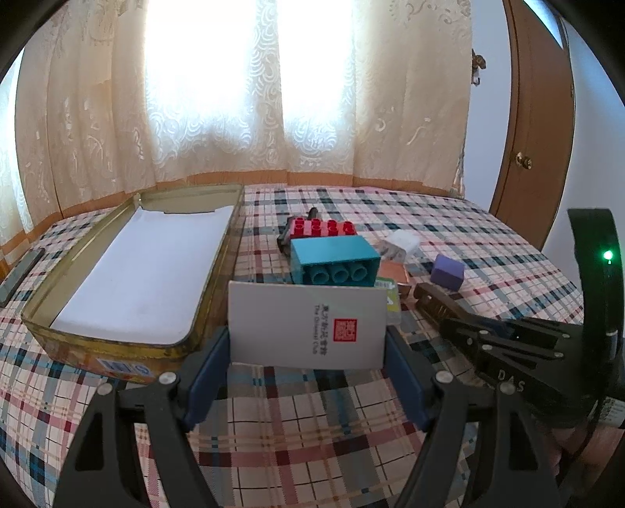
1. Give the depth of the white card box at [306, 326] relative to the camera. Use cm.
10.8 cm
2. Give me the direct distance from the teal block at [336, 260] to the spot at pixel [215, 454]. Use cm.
15.2 cm
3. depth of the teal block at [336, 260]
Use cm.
16.9 cm
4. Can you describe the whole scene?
A table with a plaid cloth stands in front of a window with pale patterned curtains, and there is a brown door to the right. On the table are an open gold-coloured box with a white bottom and a group of small items, including toy-like bricks. Two dark gripper fingers reach in from the bottom of the view, with a white box between them, and a black device with a green light is on the right.
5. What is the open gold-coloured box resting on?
It is resting on a table covered with a plaid cloth.
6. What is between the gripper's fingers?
A white box with a red square and dark writing on it is between the fingers.
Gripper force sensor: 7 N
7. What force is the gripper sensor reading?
The gripper force sensor reads 7 N.
